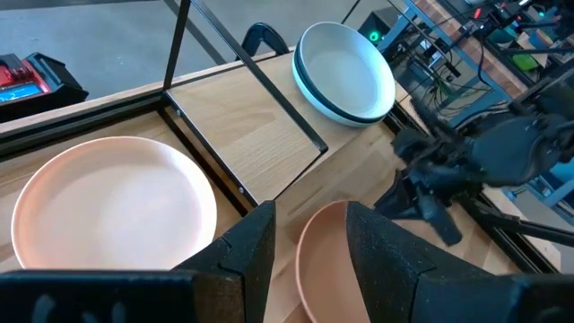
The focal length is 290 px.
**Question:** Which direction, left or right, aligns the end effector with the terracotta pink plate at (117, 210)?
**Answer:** Should be left.

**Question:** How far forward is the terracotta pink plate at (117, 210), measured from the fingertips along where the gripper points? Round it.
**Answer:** That'd be 7 in.

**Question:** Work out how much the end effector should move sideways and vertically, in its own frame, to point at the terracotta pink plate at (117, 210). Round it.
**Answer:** You'd move 8 in left and 4 in down.

